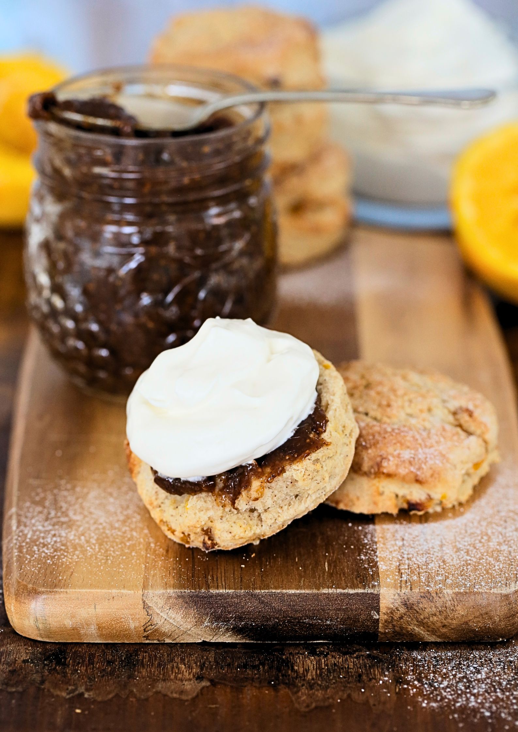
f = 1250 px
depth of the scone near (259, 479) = 32.7 cm
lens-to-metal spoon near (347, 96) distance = 38.7 cm
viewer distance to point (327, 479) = 33.3 cm
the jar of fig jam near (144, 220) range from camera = 37.2 cm
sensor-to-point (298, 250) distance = 49.1 cm
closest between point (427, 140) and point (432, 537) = point (432, 537)
